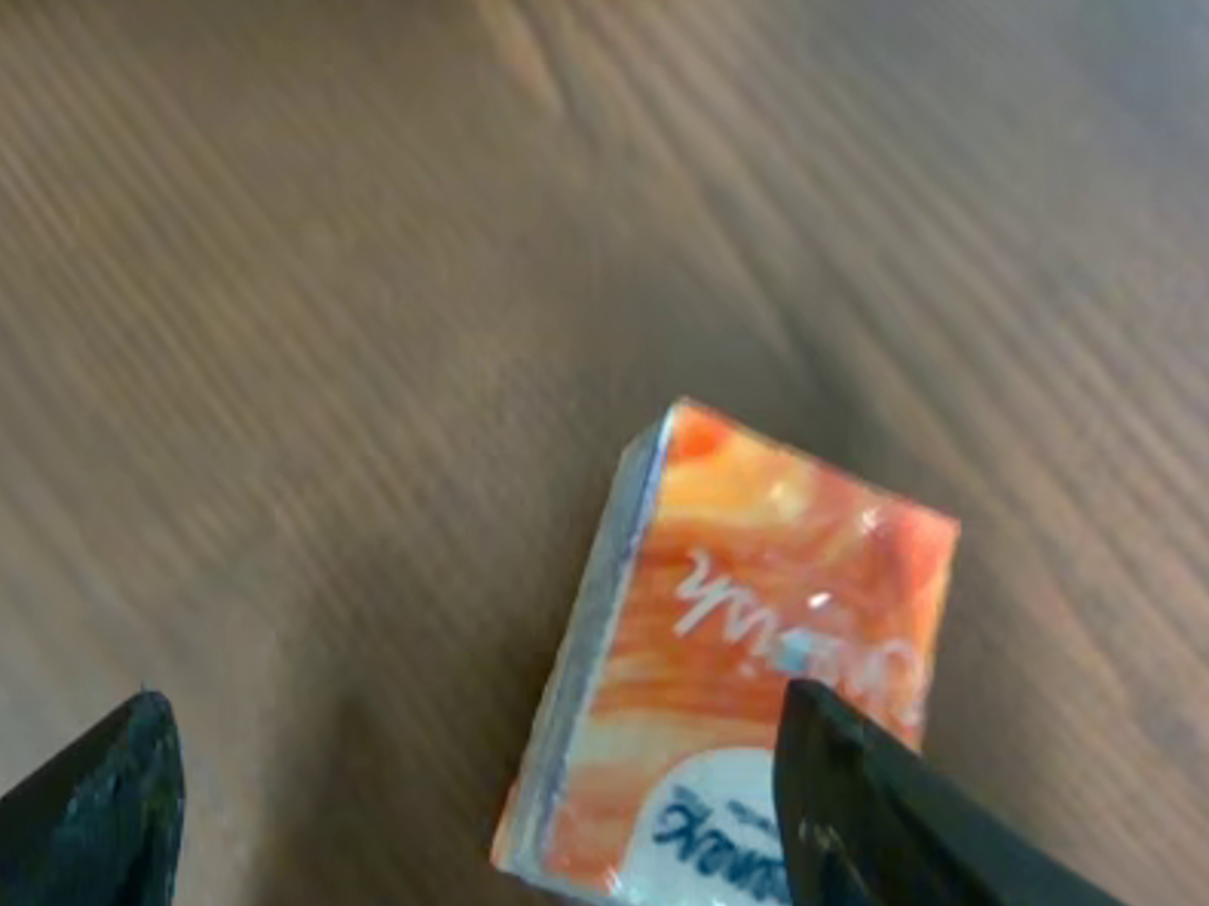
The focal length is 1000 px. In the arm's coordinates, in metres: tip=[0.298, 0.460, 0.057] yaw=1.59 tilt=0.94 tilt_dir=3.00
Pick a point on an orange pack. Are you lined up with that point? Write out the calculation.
Orange pack: at (766, 570)
Spot straight below the gripper: (375, 839)
Error right in the picture: about 0.052 m
Error up in the picture: about 0.035 m
Picture right, in the arm's axes = (cos(yaw), sin(yaw)) = (cos(1.59), sin(1.59)) = (-0.019, 1.000)
Picture up, in the arm's axes = (-sin(yaw), cos(yaw)) = (-1.000, -0.019)
Move = error right * picture right + error up * picture up = 0.052 * (-0.019, 1.000) + 0.035 * (-1.000, -0.019) = (-0.036, 0.051) m
Goal = tip + move = (0.298, 0.460) + (-0.036, 0.051) = (0.262, 0.511) m
Length of the move = sqrt((-0.036)^2 + 0.051^2) = 0.062 m
Lined up (within 0.02 m)? 0.062 >= 0.02, so no
